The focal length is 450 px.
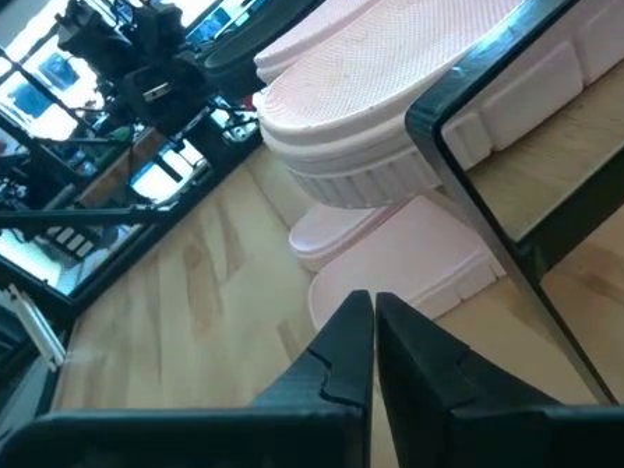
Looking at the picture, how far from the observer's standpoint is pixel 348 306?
0.095 m

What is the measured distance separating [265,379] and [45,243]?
553 mm

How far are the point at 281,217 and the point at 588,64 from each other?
1.438 feet

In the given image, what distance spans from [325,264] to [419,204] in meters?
0.090

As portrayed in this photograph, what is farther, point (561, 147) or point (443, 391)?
point (561, 147)

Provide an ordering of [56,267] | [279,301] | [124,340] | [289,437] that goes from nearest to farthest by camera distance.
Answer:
[289,437] < [279,301] < [124,340] < [56,267]

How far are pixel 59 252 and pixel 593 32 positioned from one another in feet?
2.644

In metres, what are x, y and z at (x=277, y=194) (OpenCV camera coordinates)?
(-0.042, -0.048, 0.568)

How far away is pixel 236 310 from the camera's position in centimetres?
44.4

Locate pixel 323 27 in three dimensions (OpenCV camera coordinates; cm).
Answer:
(0.4, -7.7, 16.8)

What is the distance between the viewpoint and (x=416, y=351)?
0.238 ft

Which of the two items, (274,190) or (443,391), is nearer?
(443,391)

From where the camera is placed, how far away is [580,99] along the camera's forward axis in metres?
0.097

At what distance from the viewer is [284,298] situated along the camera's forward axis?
0.406m

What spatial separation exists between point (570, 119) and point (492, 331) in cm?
17.9

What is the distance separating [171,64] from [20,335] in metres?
0.540

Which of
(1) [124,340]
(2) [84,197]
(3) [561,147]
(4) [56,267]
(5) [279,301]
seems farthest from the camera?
(2) [84,197]

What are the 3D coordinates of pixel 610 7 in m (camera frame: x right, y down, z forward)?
(0.062, -0.047, 0.089)

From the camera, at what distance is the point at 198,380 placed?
404mm

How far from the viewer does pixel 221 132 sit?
724mm

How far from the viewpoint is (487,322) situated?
10.02 inches

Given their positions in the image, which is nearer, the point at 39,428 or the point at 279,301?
the point at 39,428

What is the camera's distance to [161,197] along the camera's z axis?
76.8 cm
